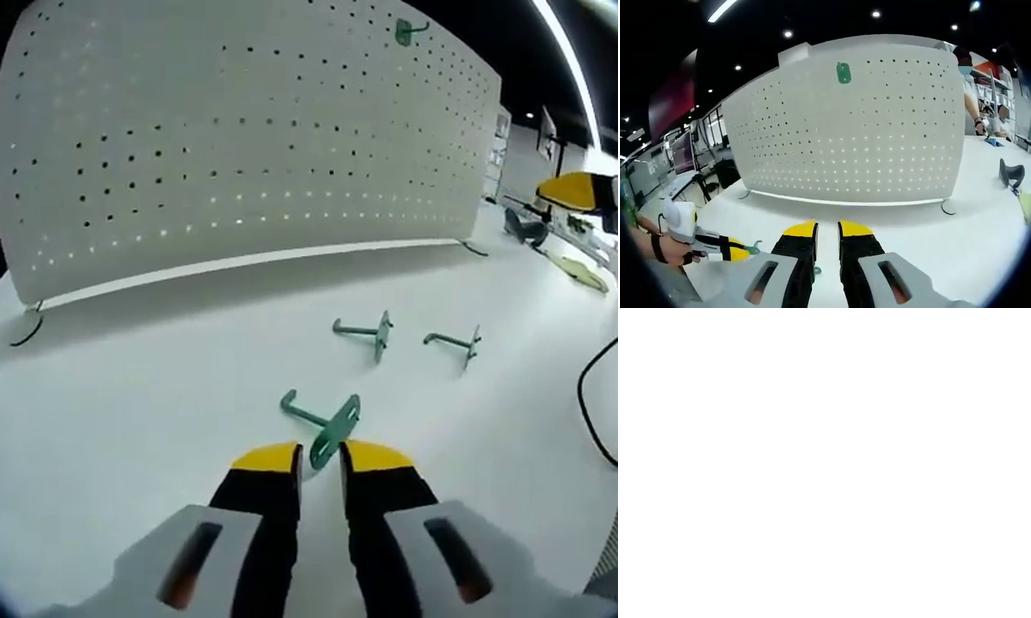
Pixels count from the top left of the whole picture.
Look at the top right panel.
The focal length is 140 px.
Input: What's the range from the camera to the pegboard located at (876, 141)?
Output: 26.2 cm
Input: depth from camera for the spot at (848, 152)
Output: 29.1 cm
Input: Of the spot at (778, 109) and the spot at (804, 242), is the latter farther from the camera? Reply YES or NO.
Output: NO
Input: Which is the closer of the two, the spot at (831, 223) or the spot at (742, 115)?
Output: the spot at (831, 223)
Input: Quick one: the spot at (804, 205) or the spot at (789, 121), which is farther out from the camera?
Output: the spot at (804, 205)
